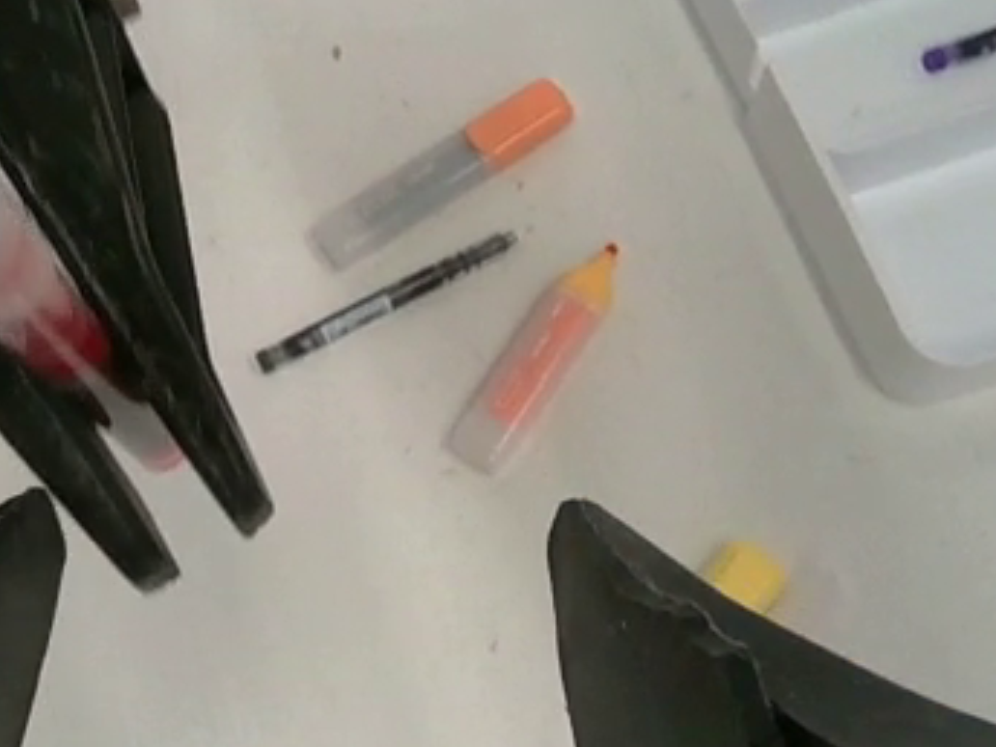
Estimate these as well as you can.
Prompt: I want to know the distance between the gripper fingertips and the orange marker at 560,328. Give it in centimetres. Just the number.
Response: 30.1

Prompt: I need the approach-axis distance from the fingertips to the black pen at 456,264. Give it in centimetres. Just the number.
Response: 24.7

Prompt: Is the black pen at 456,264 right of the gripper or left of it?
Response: right

